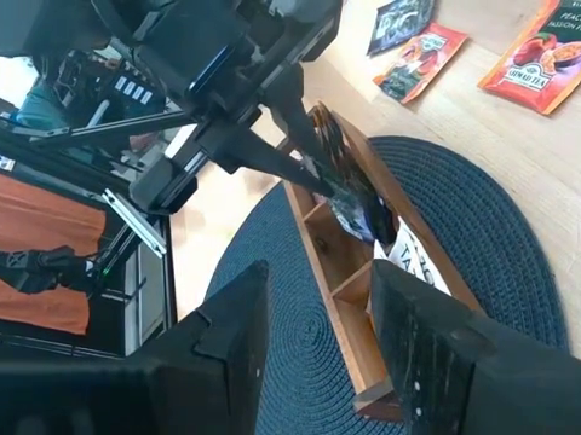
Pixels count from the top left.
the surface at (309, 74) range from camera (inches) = 20.4
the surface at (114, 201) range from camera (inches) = 26.4
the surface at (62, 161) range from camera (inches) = 24.3
